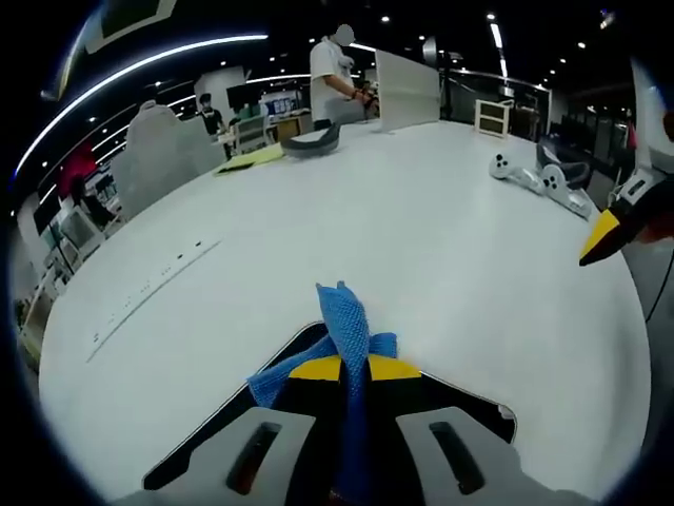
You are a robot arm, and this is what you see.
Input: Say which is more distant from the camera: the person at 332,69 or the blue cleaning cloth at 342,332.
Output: The person.
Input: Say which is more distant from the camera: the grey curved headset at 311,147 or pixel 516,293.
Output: The grey curved headset at 311,147.
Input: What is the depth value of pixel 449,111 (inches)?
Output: 56.4 in.
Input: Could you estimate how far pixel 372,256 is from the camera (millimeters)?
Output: 211 mm.
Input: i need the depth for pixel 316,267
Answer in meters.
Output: 0.207 m.
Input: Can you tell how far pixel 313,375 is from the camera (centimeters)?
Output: 8.3 cm.
